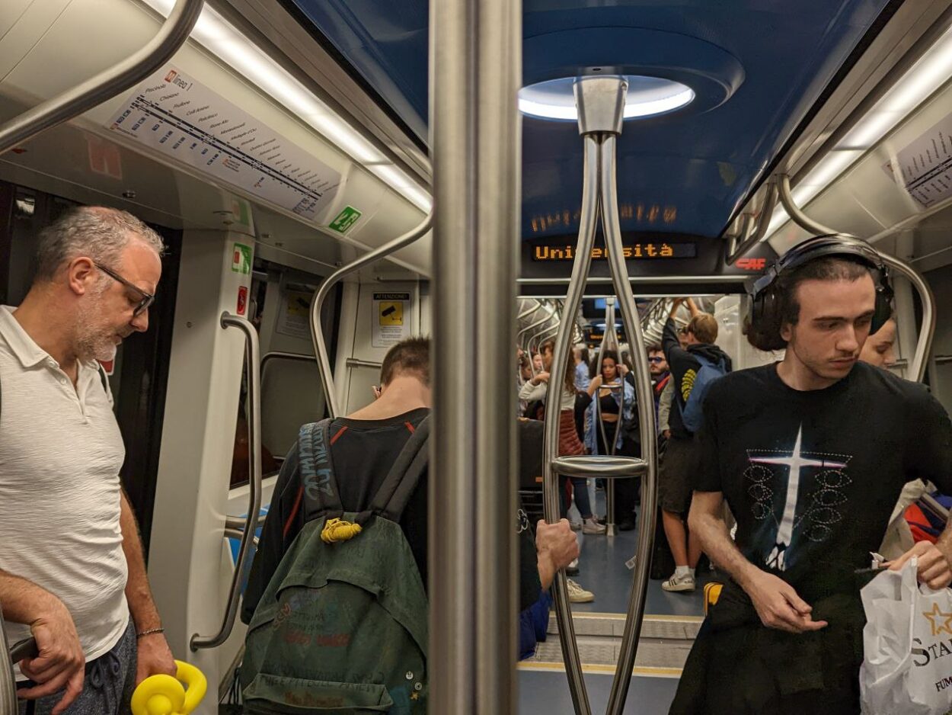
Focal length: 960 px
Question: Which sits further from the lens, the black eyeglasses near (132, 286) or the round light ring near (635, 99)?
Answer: round light ring

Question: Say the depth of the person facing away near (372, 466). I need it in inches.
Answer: 68.3

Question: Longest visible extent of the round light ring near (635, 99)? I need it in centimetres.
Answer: 35.3

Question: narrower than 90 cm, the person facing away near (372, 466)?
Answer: yes

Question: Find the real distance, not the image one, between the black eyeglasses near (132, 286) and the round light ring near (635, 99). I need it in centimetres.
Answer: 104.9

